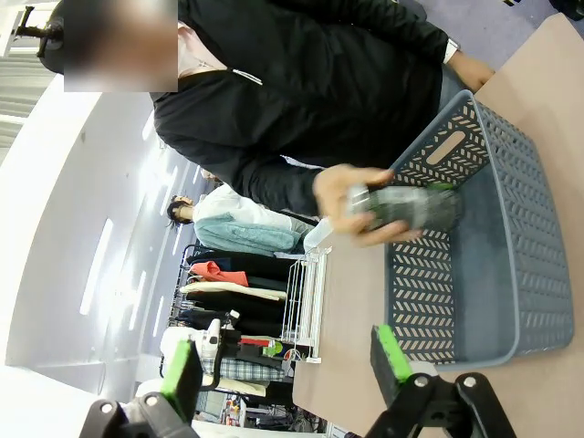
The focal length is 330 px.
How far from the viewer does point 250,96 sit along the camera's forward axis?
58.6 cm

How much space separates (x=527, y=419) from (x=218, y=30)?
77.7 cm

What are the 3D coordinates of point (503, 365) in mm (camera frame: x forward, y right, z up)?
(377, 308, -194)

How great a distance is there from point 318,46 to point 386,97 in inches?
6.50

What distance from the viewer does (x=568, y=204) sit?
31.9 centimetres

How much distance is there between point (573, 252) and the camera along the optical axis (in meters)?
0.299

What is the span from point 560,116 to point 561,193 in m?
0.117

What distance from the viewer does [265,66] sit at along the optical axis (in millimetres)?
557

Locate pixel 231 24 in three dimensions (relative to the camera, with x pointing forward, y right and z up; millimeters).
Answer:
(519, -101, 371)

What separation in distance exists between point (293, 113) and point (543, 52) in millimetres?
472

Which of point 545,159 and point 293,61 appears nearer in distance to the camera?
point 545,159

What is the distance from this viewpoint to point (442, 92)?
627mm

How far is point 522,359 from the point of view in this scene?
1.140 feet

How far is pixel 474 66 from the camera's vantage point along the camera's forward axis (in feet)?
1.873

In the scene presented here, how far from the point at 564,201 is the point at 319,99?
1.479 feet

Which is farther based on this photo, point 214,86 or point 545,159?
point 214,86

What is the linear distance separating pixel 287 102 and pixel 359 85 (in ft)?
0.475

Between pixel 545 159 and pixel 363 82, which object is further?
pixel 363 82

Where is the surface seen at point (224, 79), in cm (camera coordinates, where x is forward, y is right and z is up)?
(57.0, -11.7, 27.8)

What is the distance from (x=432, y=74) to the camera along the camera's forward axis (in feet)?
2.004

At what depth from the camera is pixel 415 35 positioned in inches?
22.13
